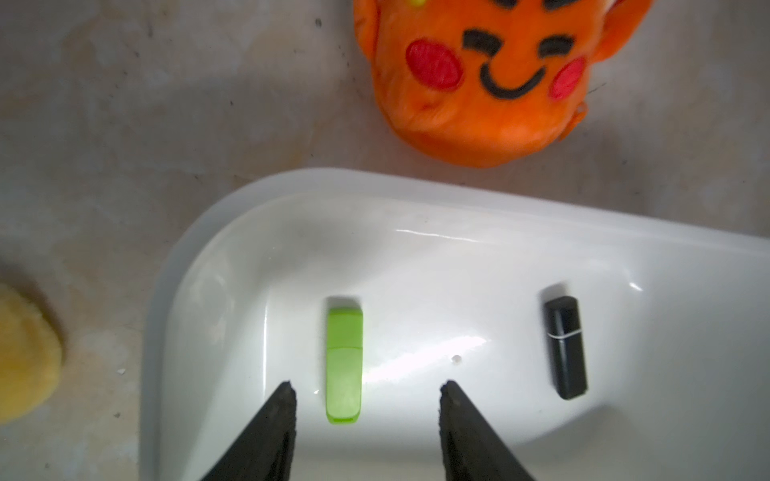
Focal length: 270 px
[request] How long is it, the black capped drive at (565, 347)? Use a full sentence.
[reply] In real life, the black capped drive at (565, 347) is about 0.056m long.
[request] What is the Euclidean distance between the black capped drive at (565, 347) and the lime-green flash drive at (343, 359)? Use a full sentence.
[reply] The segment joining the black capped drive at (565, 347) and the lime-green flash drive at (343, 359) has a length of 0.119m.
